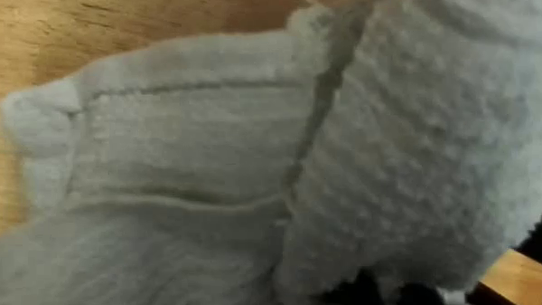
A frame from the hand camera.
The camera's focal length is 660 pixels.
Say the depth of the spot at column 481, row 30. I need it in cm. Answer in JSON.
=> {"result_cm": 12.6}
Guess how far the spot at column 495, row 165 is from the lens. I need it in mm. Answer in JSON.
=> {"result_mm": 132}
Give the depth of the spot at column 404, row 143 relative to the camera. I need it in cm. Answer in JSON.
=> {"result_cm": 13.3}
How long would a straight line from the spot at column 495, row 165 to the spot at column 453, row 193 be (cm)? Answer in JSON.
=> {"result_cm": 1.0}
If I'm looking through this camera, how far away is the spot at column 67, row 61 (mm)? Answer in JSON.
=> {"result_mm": 264}
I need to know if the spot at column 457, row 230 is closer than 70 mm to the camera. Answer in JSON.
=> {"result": false}
